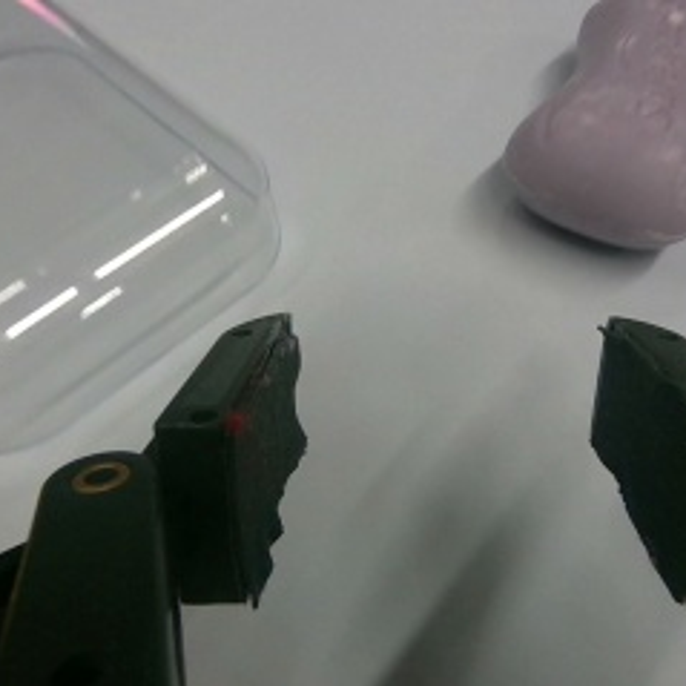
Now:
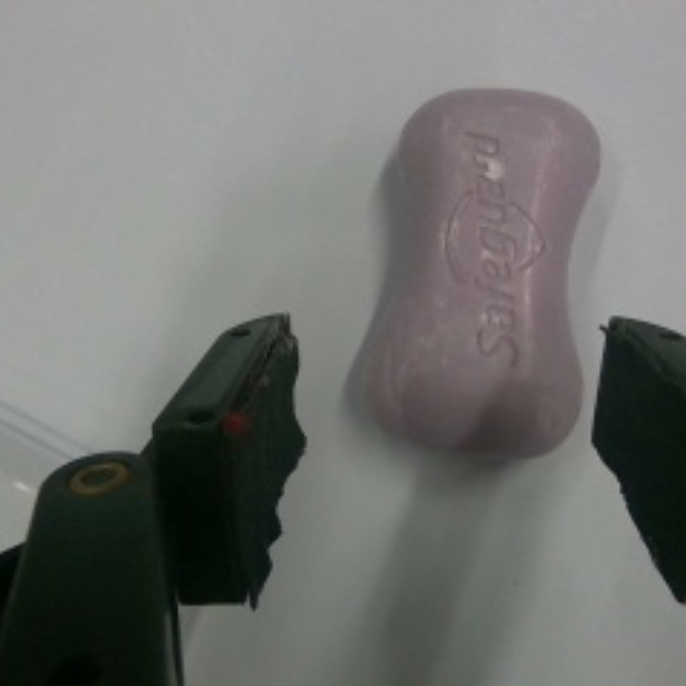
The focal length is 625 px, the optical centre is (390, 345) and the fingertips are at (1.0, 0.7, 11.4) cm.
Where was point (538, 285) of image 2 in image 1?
out of view
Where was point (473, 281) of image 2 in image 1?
[640, 73]
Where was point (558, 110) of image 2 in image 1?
out of view
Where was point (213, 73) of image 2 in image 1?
out of view
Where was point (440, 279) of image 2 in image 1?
[611, 68]
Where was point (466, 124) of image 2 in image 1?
out of view
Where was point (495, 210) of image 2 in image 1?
[670, 40]
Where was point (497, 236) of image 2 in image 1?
[669, 54]
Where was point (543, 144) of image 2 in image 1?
out of view
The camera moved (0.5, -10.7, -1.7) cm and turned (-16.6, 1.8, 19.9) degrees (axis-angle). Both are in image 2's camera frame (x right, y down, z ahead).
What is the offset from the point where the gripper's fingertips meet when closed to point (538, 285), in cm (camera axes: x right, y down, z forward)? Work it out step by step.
In image 1: out of view, so can't triangulate
Depth by eye ≈ 14.0 cm
Right of the camera = (x − centre x) × depth ÷ focal length = (538 − 390) × 14.0 ÷ 625 = 3.3 cm
Down from the camera = (y − centre y) × depth ÷ focal length = (285 − 345) × 14.0 ÷ 625 = -1.3 cm
From the fingertips = (right, down, depth) − fingertips = (3.3, -1.3, 14.0) − (1.0, 0.7, 11.4) = (2.3, -2.0, 2.6) cm
Between the fingers? no
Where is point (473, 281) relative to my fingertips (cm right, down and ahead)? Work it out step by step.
In image 1: (640, 73)
Lens distortion: small
With the camera's turn undone = (640, 73) rotated by (16.6, -1.8, -19.9) degrees = (505, -261)
Disparity in y = -261 − 281 = -542 px
Pixels from centre = -261 − 345 = -606 px
Depth = (focal length × move down − pixels from centre × move ahead) ÷ disparity = (625 × (-10.7) − (-606) × (-1.7)) ÷ (-542) = (-6687.5 − 1030.2) ÷ (-542) = -7717.7 ÷ (-542) = 14.2 cm
Right of the camera = (x − centre x) × depth ÷ focal length = (473 − 390) × 14.2 ÷ 625 = 1.9 cm
Down from the camera = (y − centre y) × depth ÷ focal length = (281 − 345) × 14.2 ÷ 625 = -1.5 cm
From the fingertips = (right, down, depth) − fingertips = (1.9, -1.5, 14.2) − (1.0, 0.7, 11.4) = (0.9, -2.2, 2.8) cm
Between the fingers? no
